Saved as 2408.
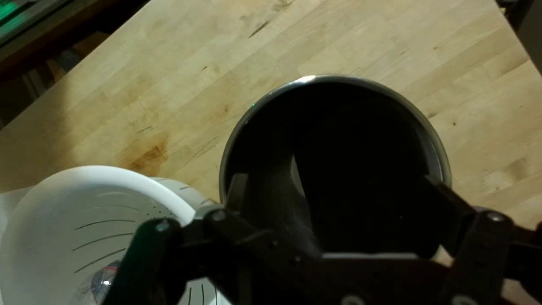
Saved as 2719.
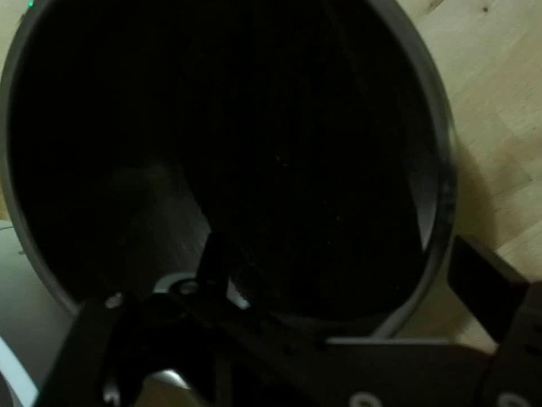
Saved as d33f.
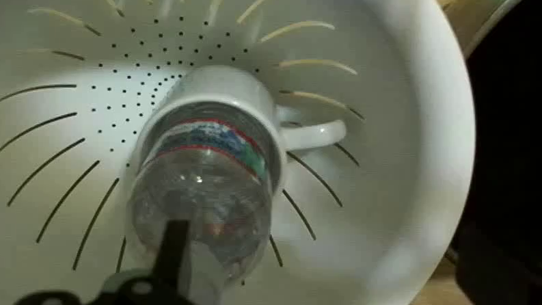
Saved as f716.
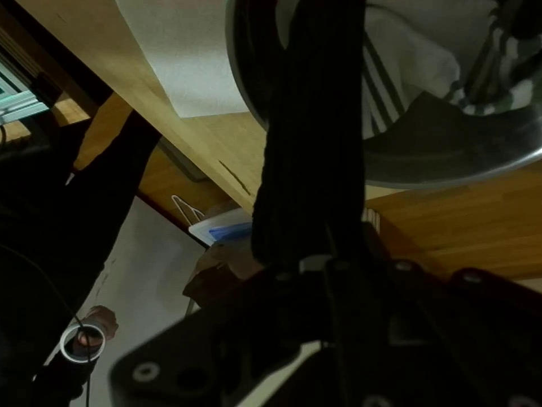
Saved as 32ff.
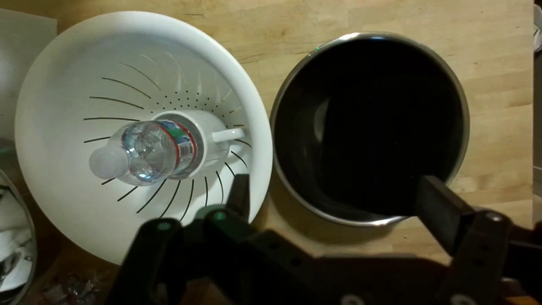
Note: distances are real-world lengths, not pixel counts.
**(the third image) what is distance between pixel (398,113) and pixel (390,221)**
5.7 cm

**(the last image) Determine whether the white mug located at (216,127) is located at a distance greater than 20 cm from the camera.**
Yep

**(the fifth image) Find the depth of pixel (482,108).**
43.9 cm

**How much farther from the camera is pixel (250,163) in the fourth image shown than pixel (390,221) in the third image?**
31.8 cm

